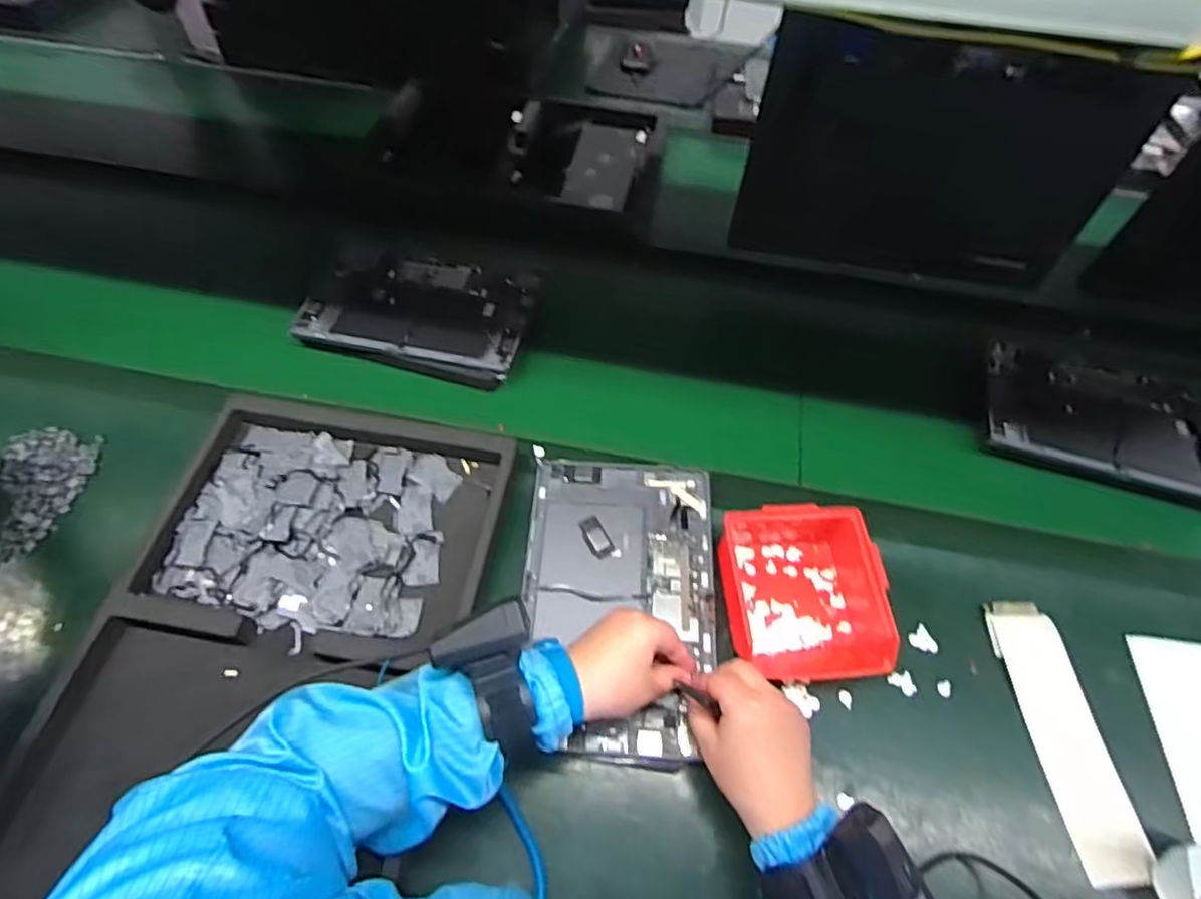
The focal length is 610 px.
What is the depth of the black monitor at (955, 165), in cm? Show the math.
Opposite edges: (760, 104), (1130, 166)
Actual span ~ 38.8 cm
Apparent span = sqrt((1130 - 760)**2 + (166 - 104)**2) = 375 px
Depth = focal length * actual span / apparent span = 610 * 38.8 / 375 = 63.1 cm
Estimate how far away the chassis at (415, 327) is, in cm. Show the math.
Opposite edges: (316, 284), (524, 335)
Actual span ~ 25.2 cm
Apparent span = sqrt((524 - 316)**2 + (335 - 284)**2) = 214 px
Depth = focal length * actual span / apparent span = 610 * 25.2 / 214 = 71.8 cm
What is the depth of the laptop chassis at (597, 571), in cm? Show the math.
Opposite edges: (620, 463), (620, 765)
Actual span ~ 26.1 cm
Apparent span = 765 - 463 = 302 px
Depth = focal length * actual span / apparent span = 610 * 26.1 / 302 = 52.7 cm
